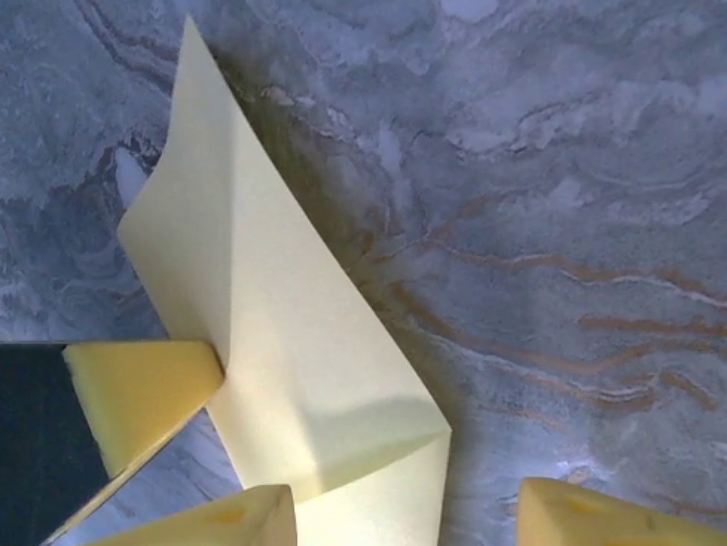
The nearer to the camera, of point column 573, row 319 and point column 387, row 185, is point column 573, row 319.
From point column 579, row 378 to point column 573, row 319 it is 1.1 cm.
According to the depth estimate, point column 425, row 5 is 9.7 cm from the camera.
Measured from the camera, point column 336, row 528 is 14.6 cm away.
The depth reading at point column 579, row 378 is 9.5 cm.
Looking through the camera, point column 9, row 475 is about 14.5 cm away.
